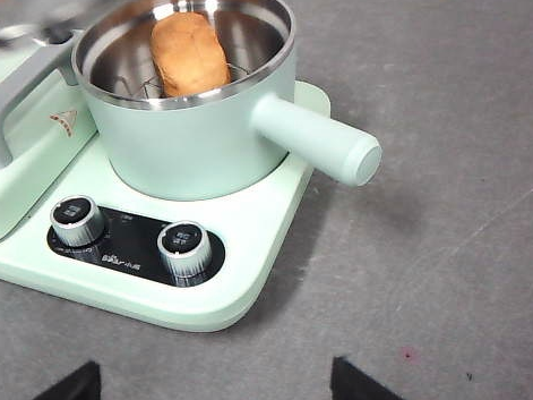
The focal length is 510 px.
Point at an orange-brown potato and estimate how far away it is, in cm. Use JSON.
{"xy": [190, 52], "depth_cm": 34.9}
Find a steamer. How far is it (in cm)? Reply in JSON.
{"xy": [194, 133], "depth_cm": 32.6}
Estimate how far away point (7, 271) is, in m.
0.37
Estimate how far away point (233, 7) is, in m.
0.38
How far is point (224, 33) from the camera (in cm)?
38.9
